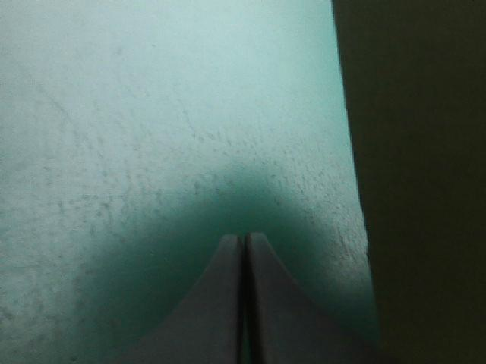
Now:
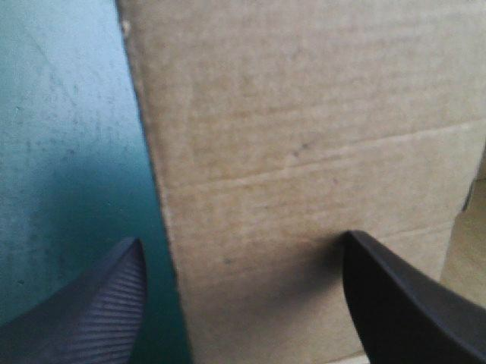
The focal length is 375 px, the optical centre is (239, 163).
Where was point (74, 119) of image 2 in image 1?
[104, 171]
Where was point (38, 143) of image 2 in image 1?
[70, 202]
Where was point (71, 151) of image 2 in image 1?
[106, 205]
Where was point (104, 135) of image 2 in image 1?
[136, 183]
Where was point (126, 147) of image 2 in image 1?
[159, 193]
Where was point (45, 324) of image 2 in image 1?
on the gripper
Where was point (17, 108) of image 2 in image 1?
[45, 168]
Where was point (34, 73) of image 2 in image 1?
[57, 131]
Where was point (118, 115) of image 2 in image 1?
[146, 162]
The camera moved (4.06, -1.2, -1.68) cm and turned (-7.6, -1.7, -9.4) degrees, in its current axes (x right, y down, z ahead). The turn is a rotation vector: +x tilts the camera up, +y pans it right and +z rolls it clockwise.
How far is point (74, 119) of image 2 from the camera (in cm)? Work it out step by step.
Same point in image 1: (104, 171)
Lens distortion: small
Without the rotation = (104, 171) rotated by (7.6, 1.7, 9.4) degrees = (120, 100)
Disparity in x = 120 - 74 = 46 px
Pixels from centre = 120 - 239 = -119 px
Depth = (focal length * move right - pixels from centre * move ahead) / disparity = (375 * 4.06 - (-119) * (-1.68)) / 46 = (1522.5 - 199.92) / 46 = 1322.58 / 46 = 28.8 cm
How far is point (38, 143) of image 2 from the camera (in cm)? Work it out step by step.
Same point in image 1: (70, 202)
Lens distortion: small
Without the rotation = (70, 202) rotated by (7.6, 1.7, 9.4) degrees = (83, 125)
Disparity in x = 83 - 38 = 45 px
Pixels from centre = 83 - 239 = -156 px
Depth = (focal length * move right - pixels from centre * move ahead) / disparity = (375 * 4.06 - (-156) * (-1.68)) / 45 = (1522.5 - 262.08) / 45 = 1260.42 / 45 = 28.0 cm
